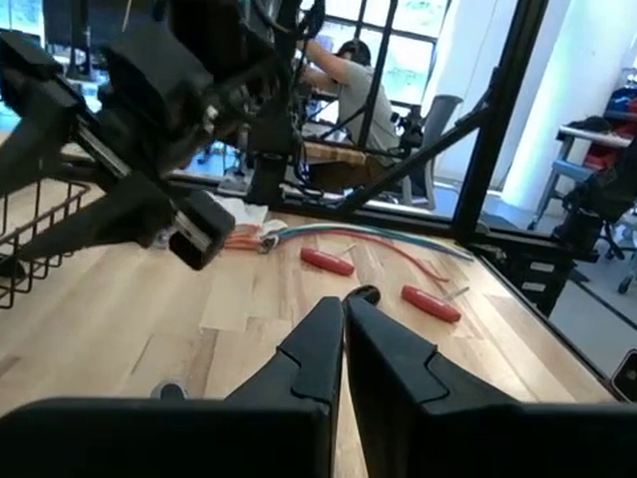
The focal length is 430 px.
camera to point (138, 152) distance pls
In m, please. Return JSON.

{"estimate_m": 0.262}

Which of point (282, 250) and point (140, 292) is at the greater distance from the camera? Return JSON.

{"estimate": "point (282, 250)"}

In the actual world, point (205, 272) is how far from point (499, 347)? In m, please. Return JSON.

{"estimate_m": 0.325}

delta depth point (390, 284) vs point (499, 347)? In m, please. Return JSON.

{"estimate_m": 0.082}

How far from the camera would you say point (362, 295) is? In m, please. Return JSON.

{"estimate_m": 0.468}

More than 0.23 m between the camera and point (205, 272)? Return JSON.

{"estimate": true}

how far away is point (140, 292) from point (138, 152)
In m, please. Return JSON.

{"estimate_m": 0.197}

